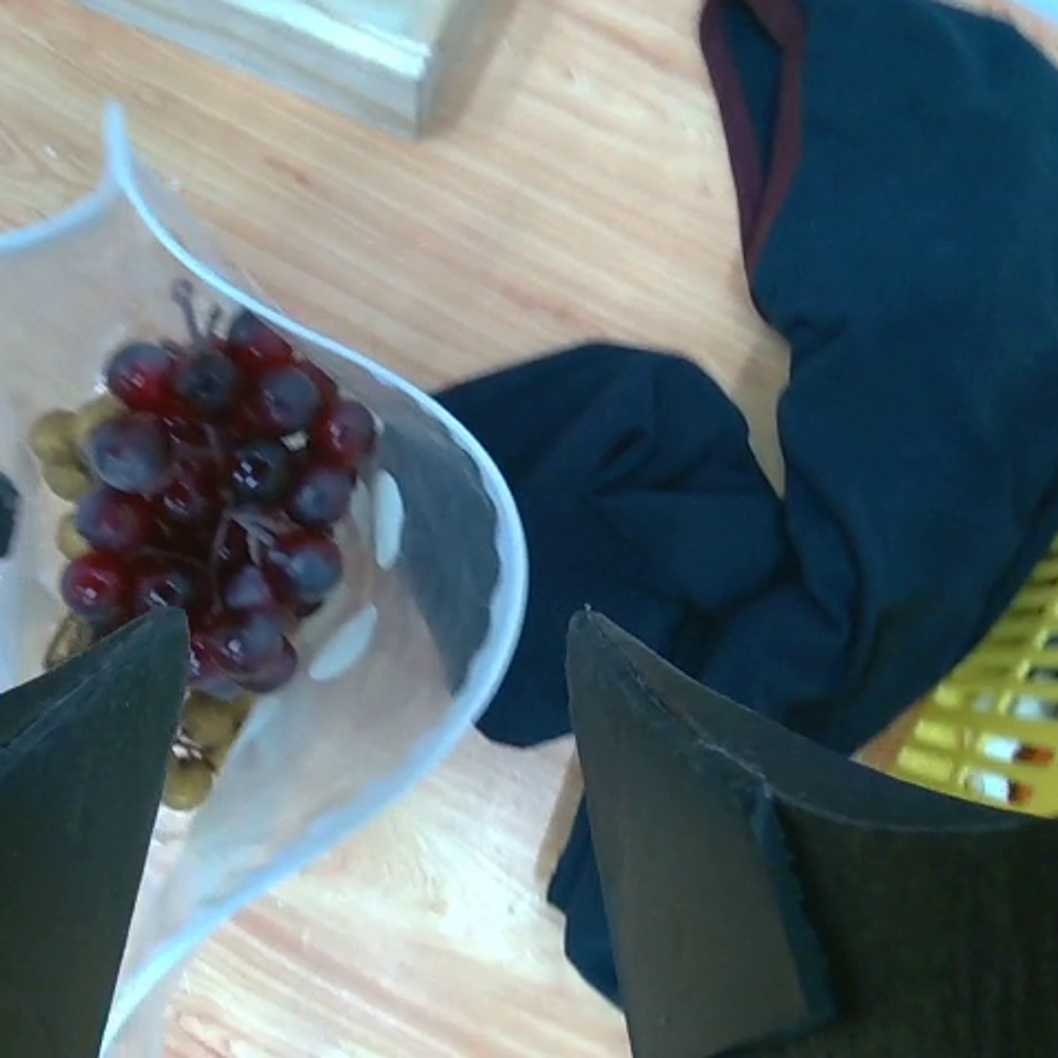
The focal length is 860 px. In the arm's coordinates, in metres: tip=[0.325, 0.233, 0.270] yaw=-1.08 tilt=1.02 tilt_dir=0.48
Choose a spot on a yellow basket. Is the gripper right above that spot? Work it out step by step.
Yellow basket: at (1021, 731)
Where the gripper would land: (388, 645)
Error right in the picture ~ 0.231 m
Error up in the picture ~ -0.033 m
Picture right, in the arm's axes = (cos(yaw), sin(yaw)) = (cos(-1.08), sin(-1.08)) = (0.471, -0.882)
Picture up, in the arm's axes = (-sin(yaw), cos(yaw)) = (0.882, 0.471)
Move = error right * picture right + error up * picture up = 0.231 * (0.471, -0.882) + (-0.033) * (0.882, 0.471) = (0.080, -0.219) m
Goal = tip + move = (0.325, 0.233) + (0.080, -0.219) = (0.405, 0.014) m
Length of the move = sqrt(0.080**2 + (-0.219)**2) = 0.233 m
Lined up (within 0.02 m)? 0.233 >= 0.02, so no
